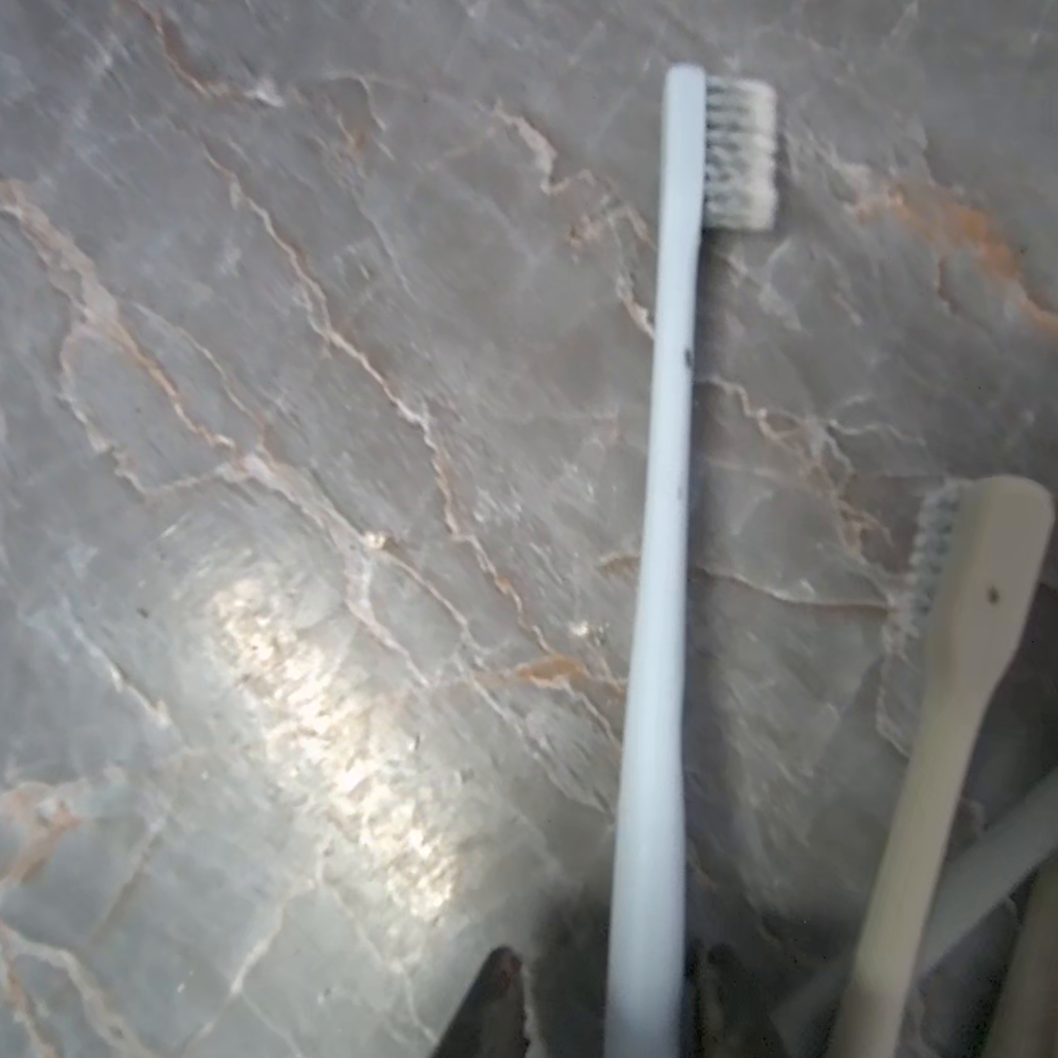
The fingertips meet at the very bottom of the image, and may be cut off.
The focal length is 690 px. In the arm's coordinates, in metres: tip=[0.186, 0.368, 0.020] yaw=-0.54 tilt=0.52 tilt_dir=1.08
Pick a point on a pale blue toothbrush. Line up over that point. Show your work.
Pale blue toothbrush: at (667, 482)
Where the gripper would land: (607, 967)
Offset right in the picture ≈ 0.009 m
Offset up in the picture ≈ 0.067 m
Picture right, in the arm's axes = (cos(yaw), sin(yaw)) = (cos(-0.54), sin(-0.54)) = (0.858, -0.514)
Picture up, in the arm's axes = (-sin(yaw), cos(yaw)) = (0.514, 0.858)
Move = offset right * picture right + offset up * picture up = 0.009 * (0.858, -0.514) + 0.067 * (0.514, 0.858) = (0.042, 0.053) m
Target = tip + move = (0.186, 0.368) + (0.042, 0.053) = (0.228, 0.421) m
Length of the move = sqrt(0.042^2 + 0.053^2) = 0.068 m
Lined up already (within 0.02 m)? 0.068 >= 0.02, so no
